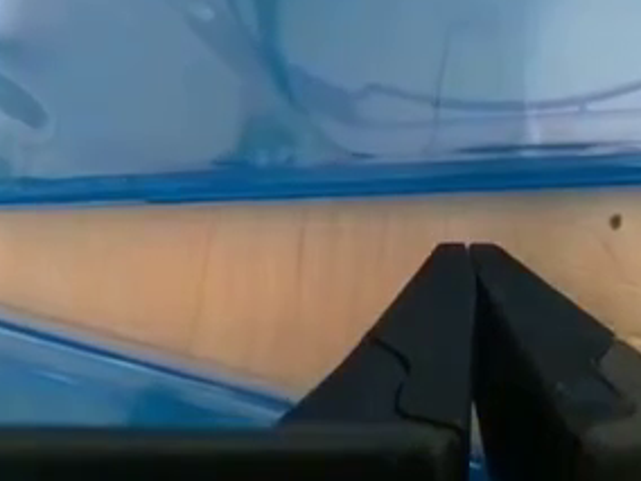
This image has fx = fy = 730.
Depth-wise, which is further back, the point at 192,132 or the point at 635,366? the point at 192,132
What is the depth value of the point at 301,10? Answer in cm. 10.5 centimetres
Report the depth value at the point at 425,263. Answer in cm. 9.9 centimetres
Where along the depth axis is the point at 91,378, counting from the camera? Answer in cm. 10.9 centimetres
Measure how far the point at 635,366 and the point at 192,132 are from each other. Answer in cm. 6.9 centimetres
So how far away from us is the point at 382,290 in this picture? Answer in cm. 10.1 centimetres
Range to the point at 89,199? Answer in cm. 11.1 centimetres
